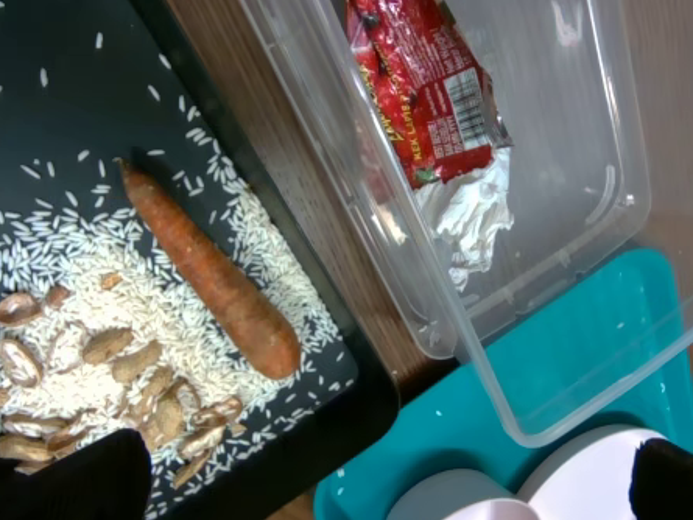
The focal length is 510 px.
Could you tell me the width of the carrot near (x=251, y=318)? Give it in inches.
About 0.8 in.
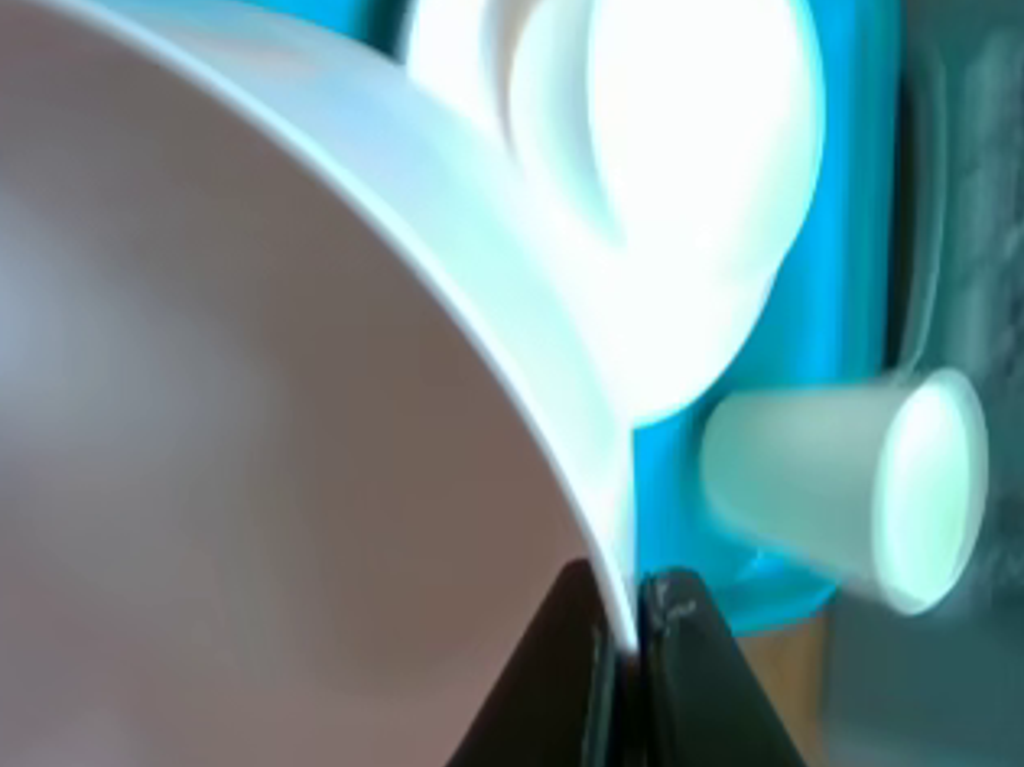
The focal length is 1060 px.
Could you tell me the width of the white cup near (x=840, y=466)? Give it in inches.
About 3.8 in.
